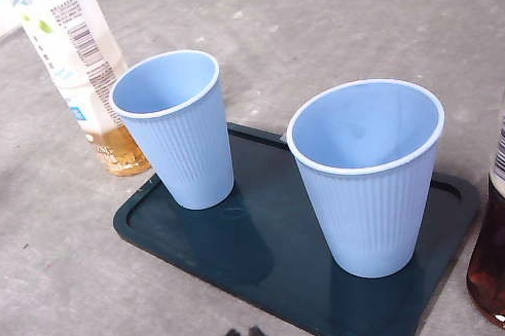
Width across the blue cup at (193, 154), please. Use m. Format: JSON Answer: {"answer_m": 0.068}
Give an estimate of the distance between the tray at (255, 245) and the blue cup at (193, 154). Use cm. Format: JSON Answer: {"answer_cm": 8.3}
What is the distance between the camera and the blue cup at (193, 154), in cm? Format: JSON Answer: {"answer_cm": 34.4}
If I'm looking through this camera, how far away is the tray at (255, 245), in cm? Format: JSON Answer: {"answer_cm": 35.7}
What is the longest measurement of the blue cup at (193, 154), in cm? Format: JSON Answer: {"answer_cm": 11.9}
